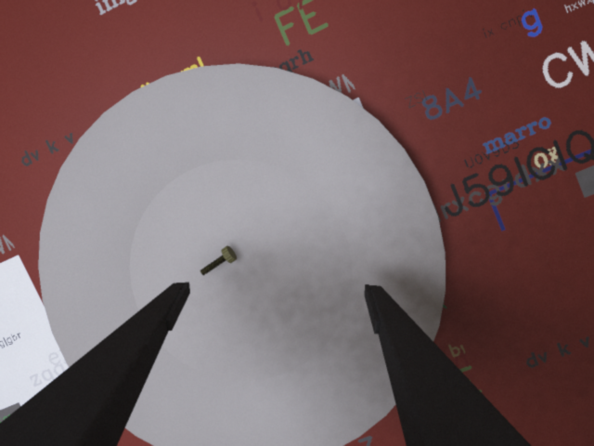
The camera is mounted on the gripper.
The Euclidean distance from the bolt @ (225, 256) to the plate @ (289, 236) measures 1.5 inches.
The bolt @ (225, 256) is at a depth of 8.6 inches.
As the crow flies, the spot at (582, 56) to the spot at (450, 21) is 2.8 inches.
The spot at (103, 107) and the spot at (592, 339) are 12.1 inches apart.
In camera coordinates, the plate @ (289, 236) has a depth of 8.8 inches.
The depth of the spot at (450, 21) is 8.2 inches.
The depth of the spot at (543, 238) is 8.6 inches.
